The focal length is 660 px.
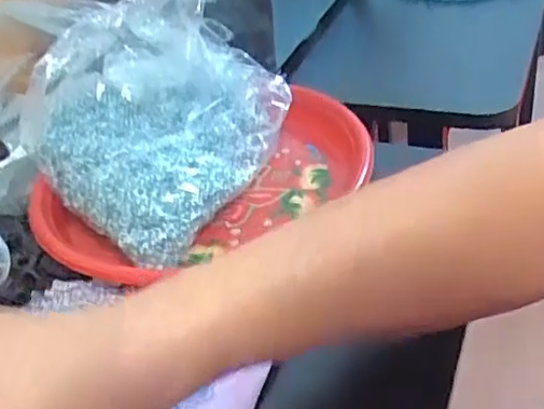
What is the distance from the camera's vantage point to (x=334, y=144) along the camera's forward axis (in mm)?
511

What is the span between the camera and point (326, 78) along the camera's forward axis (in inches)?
34.70

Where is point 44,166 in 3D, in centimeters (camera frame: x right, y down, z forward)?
(-16.6, -2.8, 48.7)

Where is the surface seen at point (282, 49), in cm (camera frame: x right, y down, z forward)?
(1.4, -20.2, 85.3)

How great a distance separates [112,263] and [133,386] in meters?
0.167

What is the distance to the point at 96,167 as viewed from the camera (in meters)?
0.454

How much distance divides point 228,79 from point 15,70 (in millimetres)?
258

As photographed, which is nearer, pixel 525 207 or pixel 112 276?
pixel 525 207

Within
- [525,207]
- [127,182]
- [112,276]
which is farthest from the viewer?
[127,182]

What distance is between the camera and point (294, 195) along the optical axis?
18.67 inches

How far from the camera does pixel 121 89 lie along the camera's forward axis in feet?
1.663

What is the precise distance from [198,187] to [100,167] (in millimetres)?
70

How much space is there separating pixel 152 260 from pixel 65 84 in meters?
0.184

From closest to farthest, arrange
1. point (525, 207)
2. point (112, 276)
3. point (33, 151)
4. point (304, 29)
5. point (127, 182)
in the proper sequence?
point (525, 207)
point (112, 276)
point (127, 182)
point (33, 151)
point (304, 29)

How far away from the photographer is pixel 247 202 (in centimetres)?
47.3

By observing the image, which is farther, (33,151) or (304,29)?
(304,29)

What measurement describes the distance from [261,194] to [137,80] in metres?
0.137

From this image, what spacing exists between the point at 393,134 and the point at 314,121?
0.277ft

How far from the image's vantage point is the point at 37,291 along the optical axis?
415mm

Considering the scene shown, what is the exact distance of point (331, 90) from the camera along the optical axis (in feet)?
2.993

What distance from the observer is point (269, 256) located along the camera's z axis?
0.276 m

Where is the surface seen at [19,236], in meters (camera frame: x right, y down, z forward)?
(-0.178, 0.023, 0.473)

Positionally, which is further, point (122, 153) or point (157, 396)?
point (122, 153)
